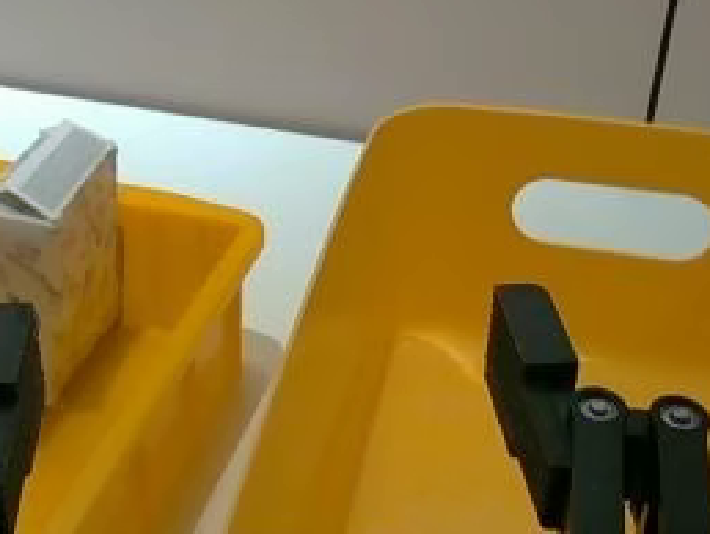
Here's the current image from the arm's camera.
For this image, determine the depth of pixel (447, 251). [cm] 48.9 cm
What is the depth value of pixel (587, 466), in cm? 15.6 cm
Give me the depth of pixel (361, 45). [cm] 63.5 cm
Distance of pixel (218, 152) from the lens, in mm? 638 mm
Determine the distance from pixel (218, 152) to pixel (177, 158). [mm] 25 mm
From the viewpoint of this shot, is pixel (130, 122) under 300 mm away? No
